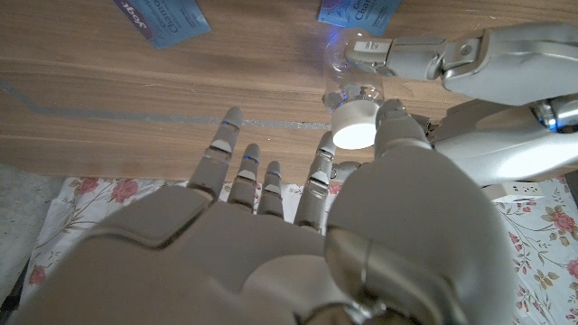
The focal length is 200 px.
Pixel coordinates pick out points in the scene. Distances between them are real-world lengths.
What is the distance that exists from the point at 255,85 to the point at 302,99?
2.91 inches

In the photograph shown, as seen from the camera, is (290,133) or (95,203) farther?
(95,203)

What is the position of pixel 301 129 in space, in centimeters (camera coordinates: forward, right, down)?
(37.4, 1.6, -6.9)

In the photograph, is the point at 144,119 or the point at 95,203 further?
the point at 95,203

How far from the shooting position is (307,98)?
31.0 cm

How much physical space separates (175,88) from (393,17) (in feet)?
0.94

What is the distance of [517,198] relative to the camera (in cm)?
64.9

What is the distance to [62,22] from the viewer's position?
20.8 centimetres

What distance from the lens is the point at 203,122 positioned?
1.141ft

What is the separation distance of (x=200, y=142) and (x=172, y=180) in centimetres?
22.0

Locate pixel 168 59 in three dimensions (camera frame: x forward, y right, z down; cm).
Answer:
(24.7, -15.3, -12.6)

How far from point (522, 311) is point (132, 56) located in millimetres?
1051

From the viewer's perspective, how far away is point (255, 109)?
0.33 meters

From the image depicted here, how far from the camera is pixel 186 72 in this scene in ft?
0.87

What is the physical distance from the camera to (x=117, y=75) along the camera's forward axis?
26.4 cm

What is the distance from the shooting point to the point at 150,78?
0.27m

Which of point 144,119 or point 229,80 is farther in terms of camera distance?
point 144,119
